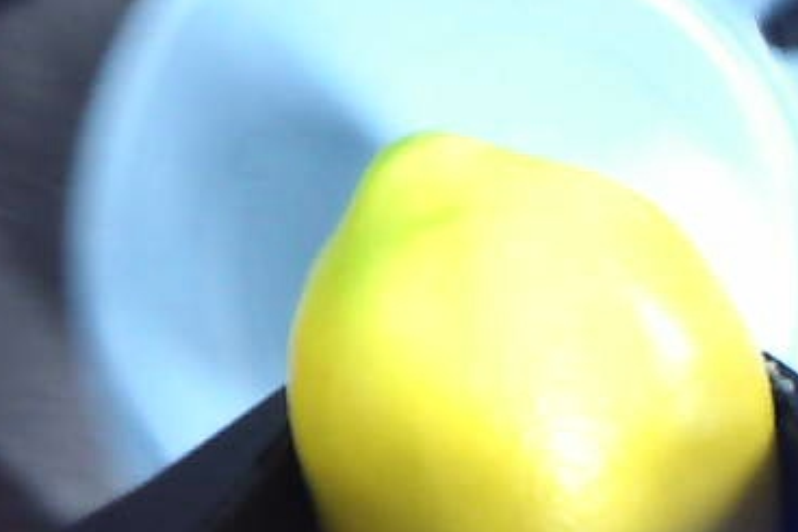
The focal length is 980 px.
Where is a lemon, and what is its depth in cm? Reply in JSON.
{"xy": [532, 404], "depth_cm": 9.2}
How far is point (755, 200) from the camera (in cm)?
30.2
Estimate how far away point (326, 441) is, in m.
0.099
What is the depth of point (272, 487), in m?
0.105
